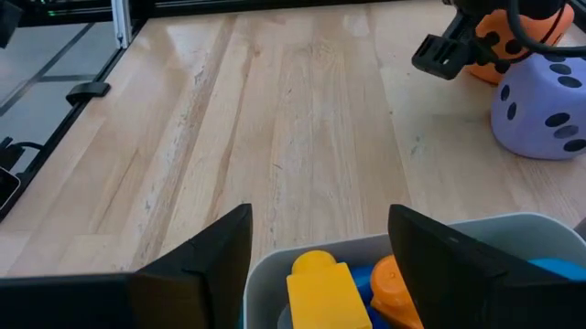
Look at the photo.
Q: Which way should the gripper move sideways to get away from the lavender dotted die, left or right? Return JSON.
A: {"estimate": "left"}
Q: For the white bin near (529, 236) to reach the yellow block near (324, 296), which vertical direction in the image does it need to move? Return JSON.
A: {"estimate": "down"}
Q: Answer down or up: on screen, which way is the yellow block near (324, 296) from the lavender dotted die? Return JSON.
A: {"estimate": "down"}
